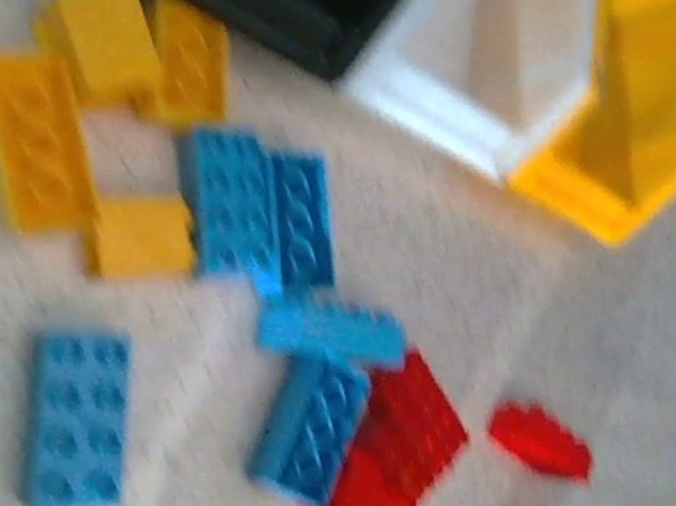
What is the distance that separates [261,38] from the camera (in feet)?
0.996

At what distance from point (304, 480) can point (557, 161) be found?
232 millimetres

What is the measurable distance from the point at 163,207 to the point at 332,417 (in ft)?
0.396

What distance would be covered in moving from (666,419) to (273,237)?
1.288 feet

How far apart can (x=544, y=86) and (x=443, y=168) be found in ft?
0.232

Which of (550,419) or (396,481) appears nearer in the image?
(396,481)

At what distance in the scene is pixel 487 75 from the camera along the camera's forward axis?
1.366ft

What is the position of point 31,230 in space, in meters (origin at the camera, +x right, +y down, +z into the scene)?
(-0.106, -0.008, 0.238)

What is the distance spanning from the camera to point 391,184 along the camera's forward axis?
38.2cm

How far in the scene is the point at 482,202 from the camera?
0.429m

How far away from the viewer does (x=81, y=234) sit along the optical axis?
0.272 m

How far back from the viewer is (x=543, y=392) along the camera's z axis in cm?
44.5

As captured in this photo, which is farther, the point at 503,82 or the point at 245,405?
the point at 503,82

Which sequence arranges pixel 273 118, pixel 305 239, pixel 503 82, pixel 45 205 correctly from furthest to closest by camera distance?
pixel 503 82
pixel 273 118
pixel 305 239
pixel 45 205

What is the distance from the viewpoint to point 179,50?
286mm

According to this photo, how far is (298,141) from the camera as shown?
34.6 centimetres

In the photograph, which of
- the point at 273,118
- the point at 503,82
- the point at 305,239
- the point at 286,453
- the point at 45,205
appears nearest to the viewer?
the point at 45,205

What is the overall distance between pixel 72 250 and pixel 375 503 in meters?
0.170

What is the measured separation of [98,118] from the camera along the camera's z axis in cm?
28.2

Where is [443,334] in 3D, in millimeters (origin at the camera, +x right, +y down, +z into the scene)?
(59, 46, 393)

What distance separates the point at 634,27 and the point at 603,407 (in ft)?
0.876

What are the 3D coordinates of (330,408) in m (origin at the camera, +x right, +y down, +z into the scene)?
(-0.003, 0.070, 0.310)
